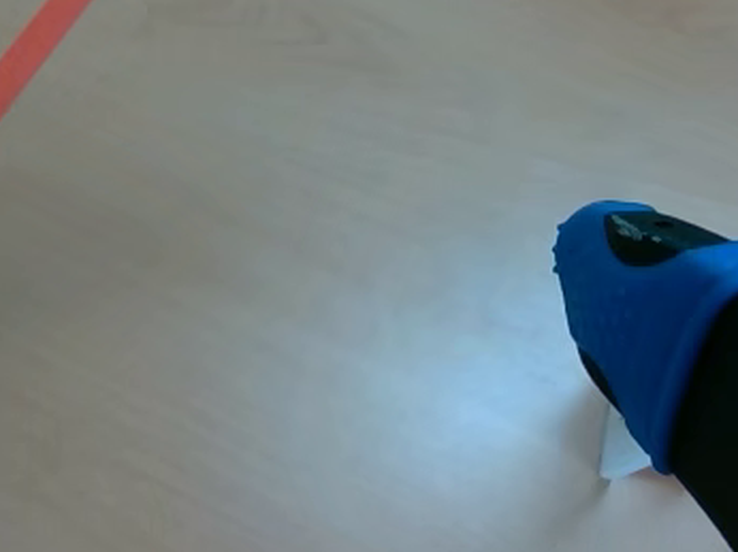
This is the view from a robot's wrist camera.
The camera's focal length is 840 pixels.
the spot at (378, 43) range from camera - 0.428 m
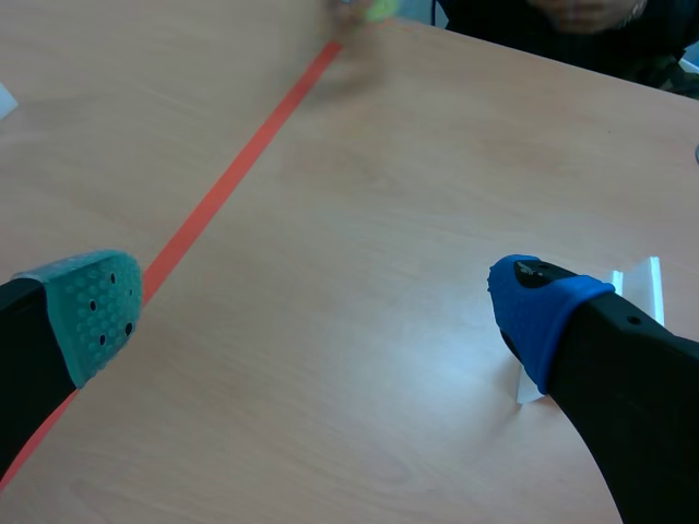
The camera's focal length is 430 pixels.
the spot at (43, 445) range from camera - 0.296 m
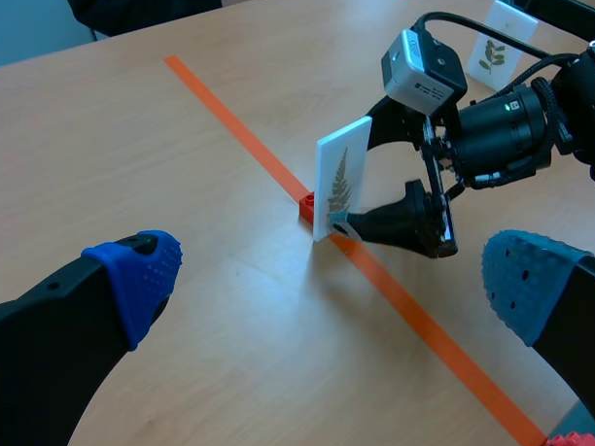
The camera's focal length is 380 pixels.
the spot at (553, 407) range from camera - 0.278 m
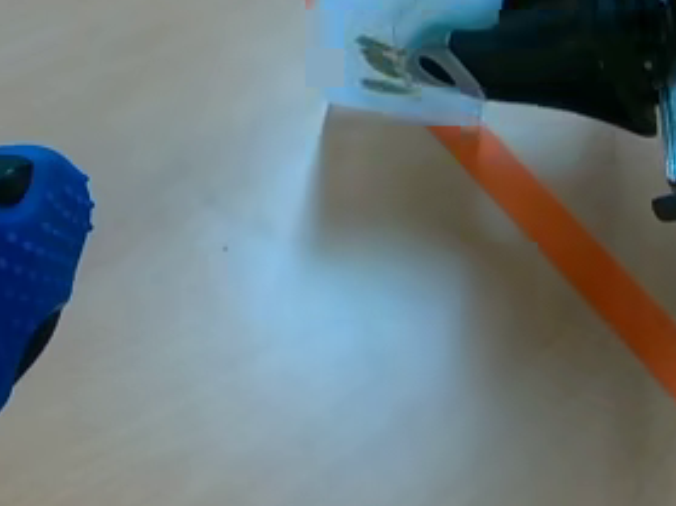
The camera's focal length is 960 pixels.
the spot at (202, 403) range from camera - 0.314 m
